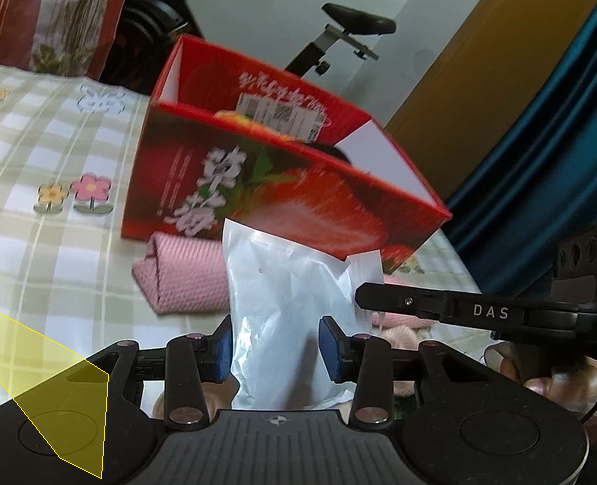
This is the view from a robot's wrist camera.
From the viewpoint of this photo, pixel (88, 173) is 26 centimeters away.
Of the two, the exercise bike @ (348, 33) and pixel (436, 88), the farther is the exercise bike @ (348, 33).
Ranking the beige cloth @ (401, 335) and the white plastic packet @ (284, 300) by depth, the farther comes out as the beige cloth.
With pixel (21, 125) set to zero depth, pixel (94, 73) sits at 47 centimeters.
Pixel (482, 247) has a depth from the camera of 85 centimeters.
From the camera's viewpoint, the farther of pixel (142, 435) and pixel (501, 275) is pixel (501, 275).
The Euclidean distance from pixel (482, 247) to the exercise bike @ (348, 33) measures 79 centimeters.
